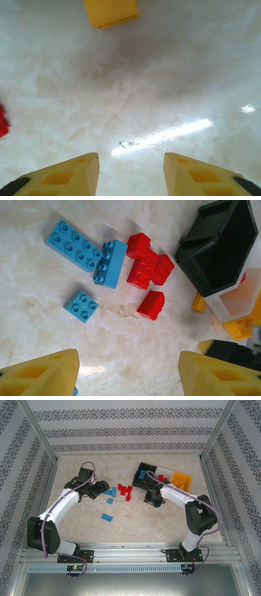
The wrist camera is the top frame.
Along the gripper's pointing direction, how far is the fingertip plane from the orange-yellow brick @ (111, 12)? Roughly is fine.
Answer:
roughly 4 centimetres
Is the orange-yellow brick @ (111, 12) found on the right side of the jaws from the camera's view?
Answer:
no
